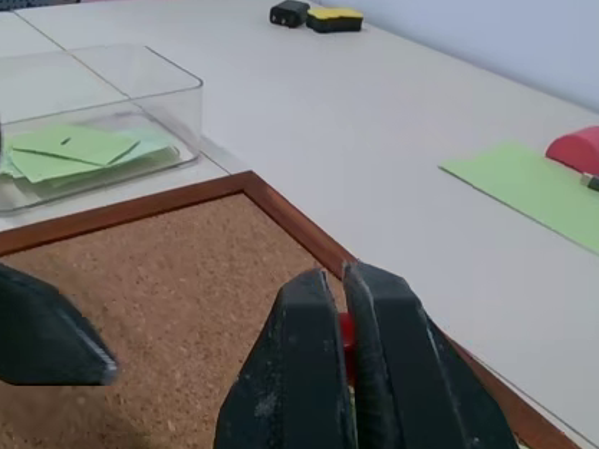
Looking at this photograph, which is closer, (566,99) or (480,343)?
(480,343)

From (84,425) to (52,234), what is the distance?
121 millimetres

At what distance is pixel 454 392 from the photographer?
0.218 feet

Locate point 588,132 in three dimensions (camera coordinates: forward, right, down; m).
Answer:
(0.465, 0.235, -0.075)

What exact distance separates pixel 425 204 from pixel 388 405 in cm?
32.9

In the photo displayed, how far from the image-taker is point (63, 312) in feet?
0.499

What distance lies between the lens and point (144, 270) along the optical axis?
0.277 m

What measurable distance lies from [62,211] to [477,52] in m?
0.529

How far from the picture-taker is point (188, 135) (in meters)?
0.393

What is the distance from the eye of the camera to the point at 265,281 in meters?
0.281

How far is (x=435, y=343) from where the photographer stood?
0.073 m

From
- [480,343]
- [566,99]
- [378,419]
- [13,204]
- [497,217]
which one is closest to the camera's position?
[378,419]

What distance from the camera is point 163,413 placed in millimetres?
210

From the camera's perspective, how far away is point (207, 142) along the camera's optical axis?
1.366 feet

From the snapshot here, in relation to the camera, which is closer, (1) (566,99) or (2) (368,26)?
(1) (566,99)

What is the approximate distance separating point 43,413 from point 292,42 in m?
0.546

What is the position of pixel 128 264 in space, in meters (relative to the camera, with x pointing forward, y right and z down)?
(0.279, -0.086, 0.020)
